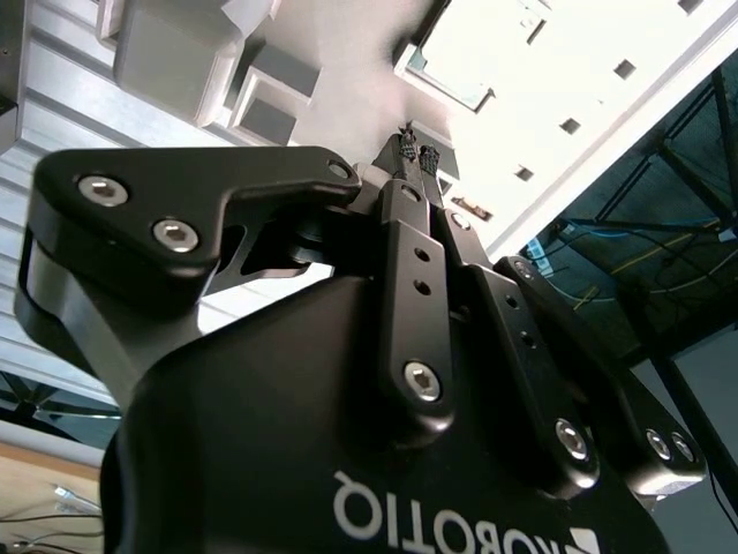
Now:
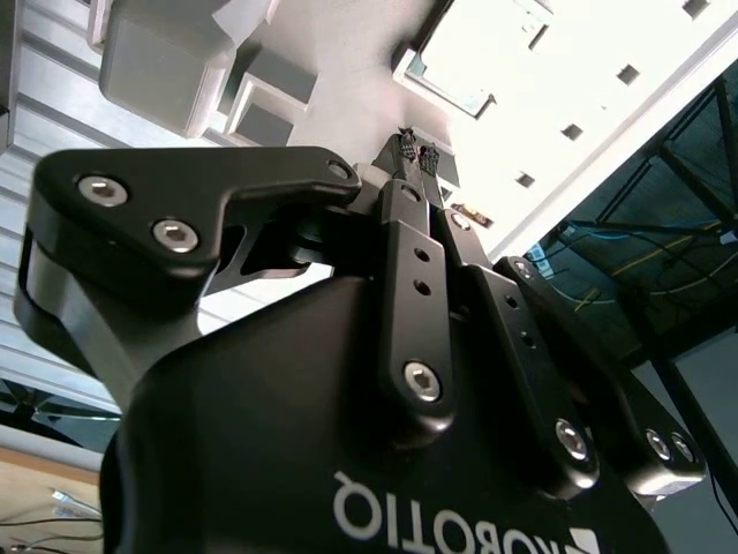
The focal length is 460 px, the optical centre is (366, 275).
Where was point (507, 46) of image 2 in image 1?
[506, 42]
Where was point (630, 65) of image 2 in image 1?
[626, 60]
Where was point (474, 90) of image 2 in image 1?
[474, 84]
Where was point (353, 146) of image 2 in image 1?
[354, 140]
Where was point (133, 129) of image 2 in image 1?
[138, 124]
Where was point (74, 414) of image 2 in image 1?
[75, 413]
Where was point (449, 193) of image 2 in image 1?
[449, 185]
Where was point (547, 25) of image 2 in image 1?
[545, 20]
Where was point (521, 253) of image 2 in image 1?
[519, 247]
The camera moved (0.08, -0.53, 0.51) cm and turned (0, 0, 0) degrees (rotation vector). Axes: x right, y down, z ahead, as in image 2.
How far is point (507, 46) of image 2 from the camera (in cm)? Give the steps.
Match in image 1: (506, 42)
Lens distortion: small
With the camera's turn undone = (506, 42) rotated by (0, 0, 0) degrees = (506, 42)
Shift in y = 42 − 46 = -4 px, too small to triangulate
Depth ≈ 23.0 cm
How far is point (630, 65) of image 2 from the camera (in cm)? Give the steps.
Match in image 1: (626, 60)
Lens distortion: small
With the camera's turn undone = (626, 60) rotated by (0, 0, 0) degrees = (626, 60)
Shift in y = 60 − 65 = -5 px, too small to triangulate
Depth ≈ 24.7 cm
